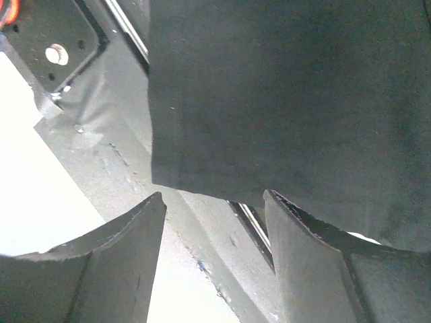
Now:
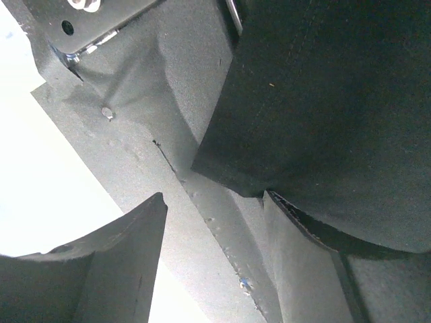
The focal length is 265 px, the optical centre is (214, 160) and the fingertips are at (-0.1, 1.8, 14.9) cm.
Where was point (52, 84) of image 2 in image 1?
[46, 117]
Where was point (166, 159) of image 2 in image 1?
[120, 156]
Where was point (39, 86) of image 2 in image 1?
[38, 121]
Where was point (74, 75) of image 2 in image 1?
[58, 107]
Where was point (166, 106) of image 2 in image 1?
[114, 118]
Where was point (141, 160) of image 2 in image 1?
[104, 161]
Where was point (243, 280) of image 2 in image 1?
[200, 264]
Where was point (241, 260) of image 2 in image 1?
[193, 241]
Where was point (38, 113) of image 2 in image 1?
[38, 141]
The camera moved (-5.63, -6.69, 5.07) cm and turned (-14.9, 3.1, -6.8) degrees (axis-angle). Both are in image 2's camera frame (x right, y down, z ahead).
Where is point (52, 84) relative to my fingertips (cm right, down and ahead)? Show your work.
Match in image 1: (46, 117)
Lens distortion: small
Without the rotation = (46, 117) rotated by (14.9, -3.1, 6.8) degrees = (19, 14)
Parallax in y = 14 - 84 = -70 px
Pixels from centre = 14 - 160 = -146 px
Depth = (focal length * move down - pixels from centre * move ahead) / parallax = (265 * (-6.69) - (-146) * 5.07) / (-70) = (-1772.85 - (-740.22)) / (-70) = -1032.63 / (-70) = 14.8 cm
Right of the camera = (x - centre x) * depth / focal length = (52 - 214) * 14.8 / 265 = -9.0 cm
Down from the camera = (y - centre y) * depth / focal length = (84 - 160) * 14.8 / 265 = -4.2 cm
Offset = (right, down, depth) - fingertips = (-9.0, -4.2, 14.8) - (-0.1, 1.8, 14.9) = (-8.9, -6.0, -0.1) cm
Between the fingers? no
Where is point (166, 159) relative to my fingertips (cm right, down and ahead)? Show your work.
Match in image 1: (120, 156)
Lens distortion: small
Without the rotation = (120, 156) rotated by (14.9, -3.1, 6.8) degrees = (104, 71)
Parallax in y = 71 - 159 = -88 px
Pixels from centre = 71 - 160 = -89 px
Depth = (focal length * move down - pixels from centre * move ahead) / parallax = (265 * (-6.69) - (-89) * 5.07) / (-88) = (-1772.85 - (-451.23)) / (-88) = -1321.62 / (-88) = 15.0 cm
Right of the camera = (x - centre x) * depth / focal length = (166 - 214) * 15.0 / 265 = -2.7 cm
Down from the camera = (y - centre y) * depth / focal length = (159 - 160) * 15.0 / 265 = -0.1 cm
Offset = (right, down, depth) - fingertips = (-2.7, -0.1, 15.0) - (-0.1, 1.8, 14.9) = (-2.6, -1.9, 0.1) cm
Between the fingers? maybe
